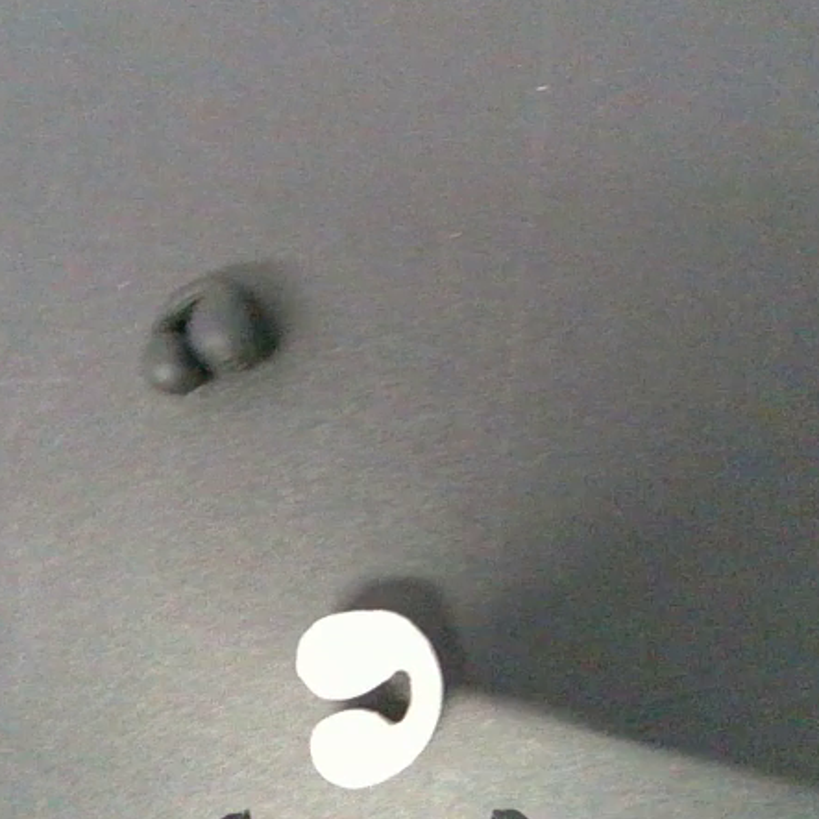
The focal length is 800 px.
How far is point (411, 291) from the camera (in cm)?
15.2
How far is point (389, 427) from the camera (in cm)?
15.0
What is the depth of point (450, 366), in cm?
14.7
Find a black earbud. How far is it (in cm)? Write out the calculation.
Position in the image: (209, 342)
Opposite edges: (143, 355), (260, 309)
Apparent size = sqrt((260 - 143)^2 + (355 - 309)^2) = 126 px
Real size ≈ 2.5 cm
Distance = focal length * real size / apparent size = 800 * 2.5 / 126 = 15.9 cm
